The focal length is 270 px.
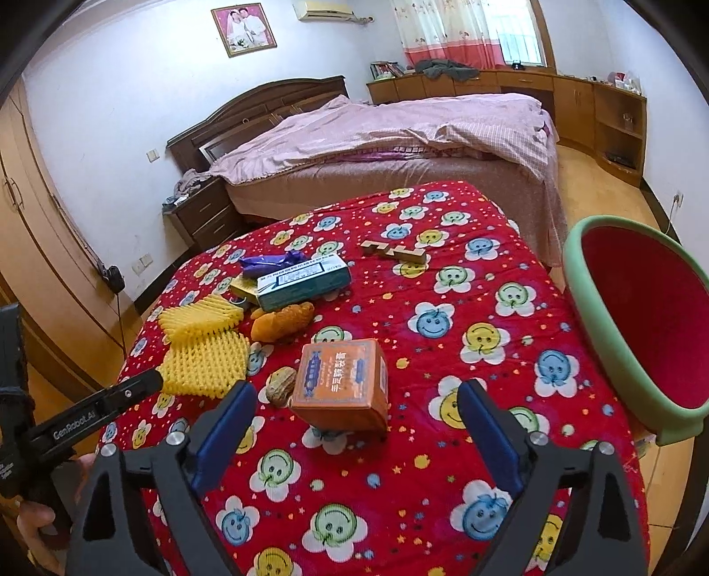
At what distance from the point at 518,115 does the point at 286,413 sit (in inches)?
54.57

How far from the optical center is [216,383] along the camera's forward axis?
191mm

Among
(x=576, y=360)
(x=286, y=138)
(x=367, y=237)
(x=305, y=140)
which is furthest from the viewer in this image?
(x=286, y=138)

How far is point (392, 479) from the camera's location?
138 mm

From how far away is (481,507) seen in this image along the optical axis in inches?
4.29

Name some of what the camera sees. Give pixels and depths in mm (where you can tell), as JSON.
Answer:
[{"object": "red bin", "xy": [643, 319]}, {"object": "orange box", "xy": [341, 383], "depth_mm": 145}, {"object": "worktop", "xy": [465, 284], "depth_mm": 227}]

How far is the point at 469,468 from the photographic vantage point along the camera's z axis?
0.420 ft

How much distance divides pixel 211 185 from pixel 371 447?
76.51 inches

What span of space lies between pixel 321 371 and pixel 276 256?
190 millimetres

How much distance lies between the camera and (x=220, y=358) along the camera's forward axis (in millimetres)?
214

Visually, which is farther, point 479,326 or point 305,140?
point 305,140

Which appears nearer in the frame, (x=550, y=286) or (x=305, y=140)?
(x=550, y=286)

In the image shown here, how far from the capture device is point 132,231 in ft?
4.771

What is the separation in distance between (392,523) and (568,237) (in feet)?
0.870

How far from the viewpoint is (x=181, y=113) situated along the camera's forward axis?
1.385 metres

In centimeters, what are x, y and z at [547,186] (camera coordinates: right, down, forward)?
(55.4, -35.2, 58.3)

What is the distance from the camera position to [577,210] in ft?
3.603

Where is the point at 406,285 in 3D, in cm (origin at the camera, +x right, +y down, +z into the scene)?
(4.7, -2.1, 24.9)
